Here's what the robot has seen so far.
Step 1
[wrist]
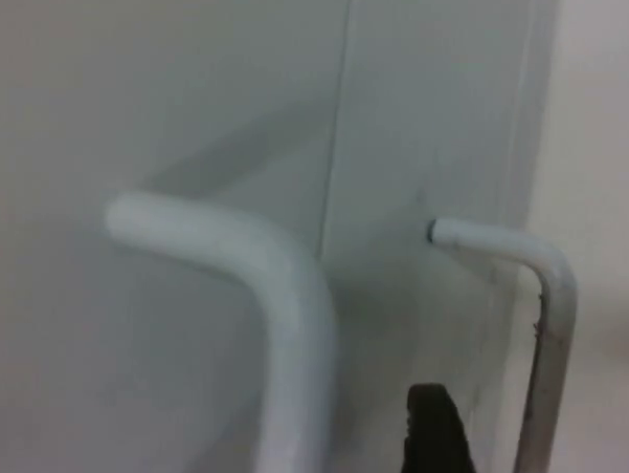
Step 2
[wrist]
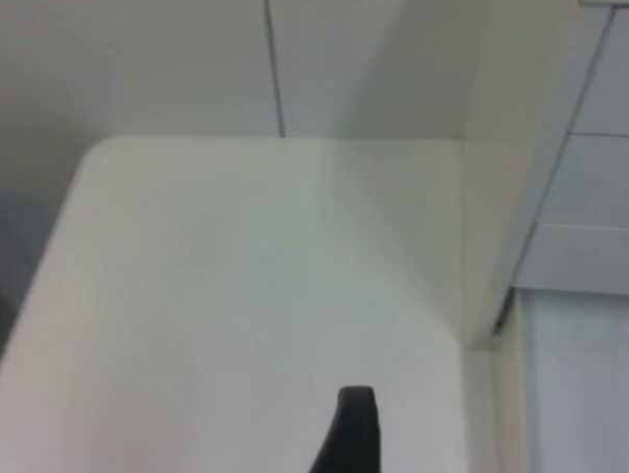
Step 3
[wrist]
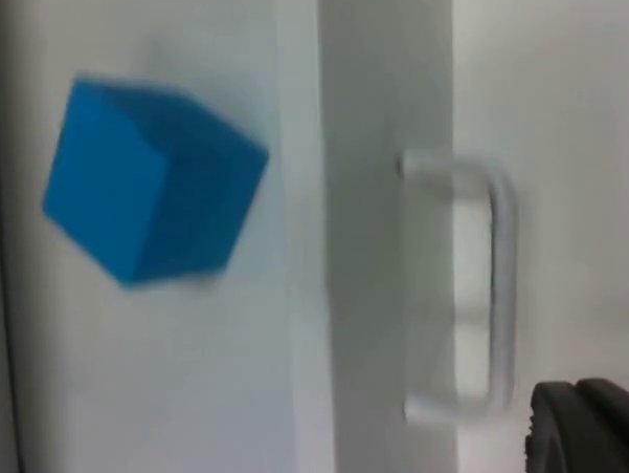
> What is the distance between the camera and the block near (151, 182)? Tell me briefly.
The depth of the block near (151, 182) is 20.4 cm.
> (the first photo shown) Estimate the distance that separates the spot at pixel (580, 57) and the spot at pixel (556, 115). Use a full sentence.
The real-world distance between the spot at pixel (580, 57) and the spot at pixel (556, 115) is approximately 1.6 cm.
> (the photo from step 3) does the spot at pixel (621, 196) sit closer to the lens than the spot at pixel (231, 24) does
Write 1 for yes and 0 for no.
1
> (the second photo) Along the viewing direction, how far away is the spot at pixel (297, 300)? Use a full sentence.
The spot at pixel (297, 300) appears at a camera distance of 58.6 cm.
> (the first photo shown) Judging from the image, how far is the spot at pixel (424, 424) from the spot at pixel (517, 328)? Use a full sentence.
The distance from the spot at pixel (424, 424) to the spot at pixel (517, 328) is 9.9 cm.
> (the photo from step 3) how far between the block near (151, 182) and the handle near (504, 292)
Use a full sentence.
A straight line from the block near (151, 182) to the handle near (504, 292) would be 11.3 cm long.
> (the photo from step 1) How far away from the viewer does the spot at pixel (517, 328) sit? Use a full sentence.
From the lens, the spot at pixel (517, 328) is about 18.8 cm away.
